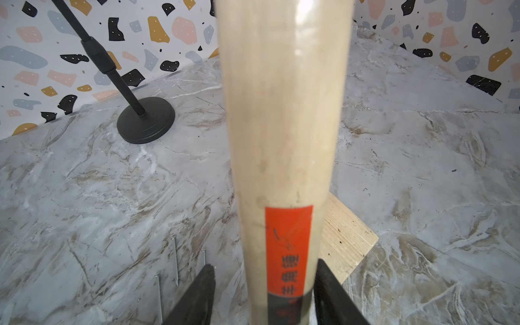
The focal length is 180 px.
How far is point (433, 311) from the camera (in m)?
0.208
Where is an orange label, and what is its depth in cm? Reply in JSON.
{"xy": [289, 248], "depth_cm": 6.1}
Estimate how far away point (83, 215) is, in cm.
29.3
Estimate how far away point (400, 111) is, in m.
0.354
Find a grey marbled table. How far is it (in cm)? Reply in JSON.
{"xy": [422, 140], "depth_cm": 31.8}
